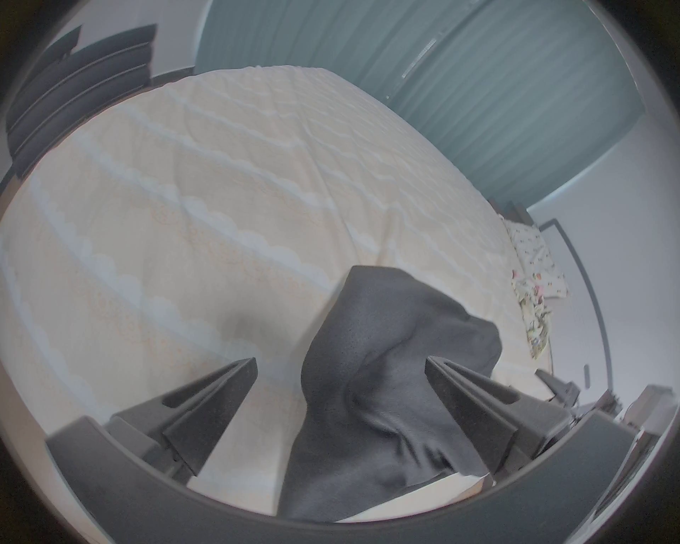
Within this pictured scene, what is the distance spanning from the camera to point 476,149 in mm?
1087

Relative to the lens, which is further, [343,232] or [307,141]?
[307,141]

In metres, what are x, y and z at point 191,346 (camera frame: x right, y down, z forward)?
(-0.089, 0.045, 0.087)

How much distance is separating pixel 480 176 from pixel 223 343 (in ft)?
6.441

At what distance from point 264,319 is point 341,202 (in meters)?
0.148

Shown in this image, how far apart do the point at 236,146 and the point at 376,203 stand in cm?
18.6

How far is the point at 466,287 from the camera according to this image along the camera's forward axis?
29.1cm

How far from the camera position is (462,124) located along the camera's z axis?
975 millimetres

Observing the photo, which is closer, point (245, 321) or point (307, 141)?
point (245, 321)

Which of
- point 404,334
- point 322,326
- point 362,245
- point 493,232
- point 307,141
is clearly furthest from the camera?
point 493,232

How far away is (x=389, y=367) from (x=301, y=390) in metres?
0.075

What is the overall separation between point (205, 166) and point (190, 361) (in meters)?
0.166

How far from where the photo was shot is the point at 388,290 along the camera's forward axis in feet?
0.536

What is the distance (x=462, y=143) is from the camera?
1.085 meters

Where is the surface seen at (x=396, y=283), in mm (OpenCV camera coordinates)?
(54, 11, 170)

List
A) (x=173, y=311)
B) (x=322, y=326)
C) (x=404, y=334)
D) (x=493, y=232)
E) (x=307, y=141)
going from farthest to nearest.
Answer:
1. (x=493, y=232)
2. (x=307, y=141)
3. (x=404, y=334)
4. (x=322, y=326)
5. (x=173, y=311)

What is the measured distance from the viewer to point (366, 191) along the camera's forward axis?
23.8 centimetres

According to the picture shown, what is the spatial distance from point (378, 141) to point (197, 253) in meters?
0.452

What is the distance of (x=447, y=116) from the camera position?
37.96 inches

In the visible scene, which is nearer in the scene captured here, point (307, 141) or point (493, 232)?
point (307, 141)

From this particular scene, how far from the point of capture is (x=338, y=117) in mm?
336

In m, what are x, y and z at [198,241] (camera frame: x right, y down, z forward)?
(-0.102, -0.022, 0.112)

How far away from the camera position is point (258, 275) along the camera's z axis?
127 millimetres
